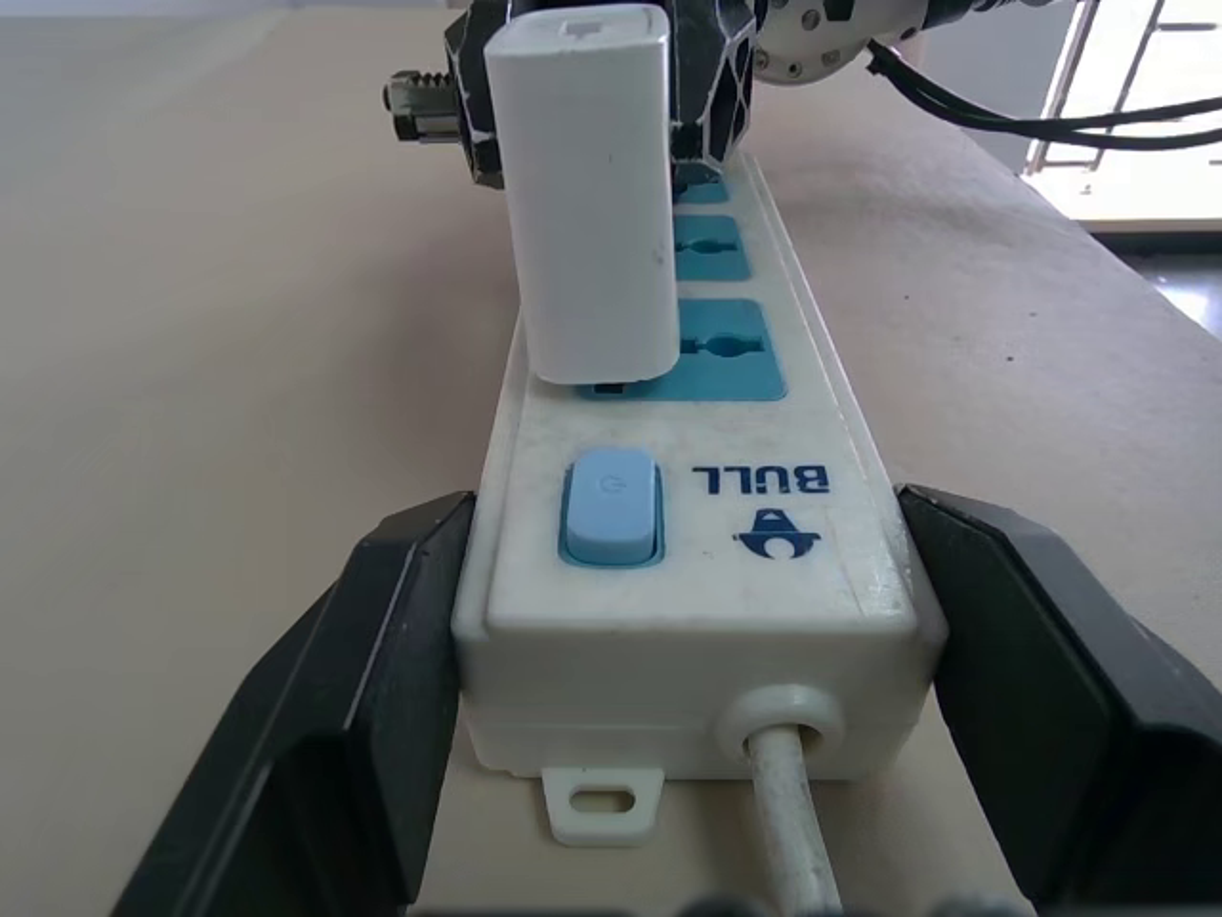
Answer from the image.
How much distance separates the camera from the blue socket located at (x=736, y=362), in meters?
0.124 meters
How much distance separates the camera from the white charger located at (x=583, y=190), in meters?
0.096 meters
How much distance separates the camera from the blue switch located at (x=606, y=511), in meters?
0.094 meters
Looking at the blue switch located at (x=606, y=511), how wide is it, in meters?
0.012 meters
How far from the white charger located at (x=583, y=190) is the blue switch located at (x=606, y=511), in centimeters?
4.1 centimeters
